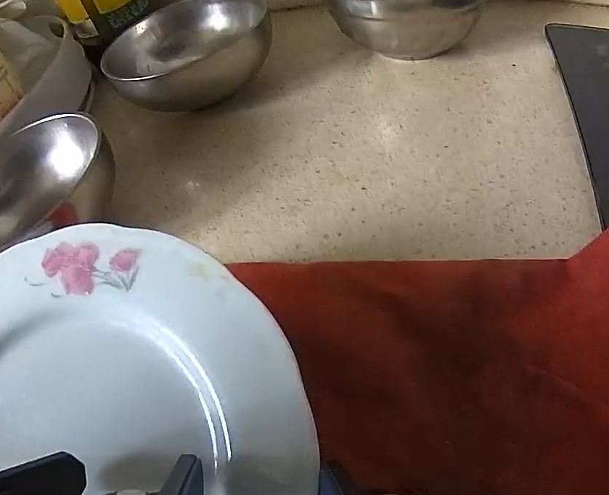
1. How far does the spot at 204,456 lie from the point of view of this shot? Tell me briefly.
Close to 14.5 cm.
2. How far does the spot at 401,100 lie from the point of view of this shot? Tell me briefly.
Close to 32.3 cm.
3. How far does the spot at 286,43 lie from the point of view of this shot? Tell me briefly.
Close to 40.0 cm.
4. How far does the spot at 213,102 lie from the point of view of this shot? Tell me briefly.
Close to 34.2 cm.
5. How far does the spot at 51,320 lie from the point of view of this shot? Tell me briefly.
Close to 17.1 cm.
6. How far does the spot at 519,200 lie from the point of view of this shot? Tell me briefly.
Close to 25.5 cm.
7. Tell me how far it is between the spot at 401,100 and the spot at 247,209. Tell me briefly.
Roughly 12.0 cm in a straight line.
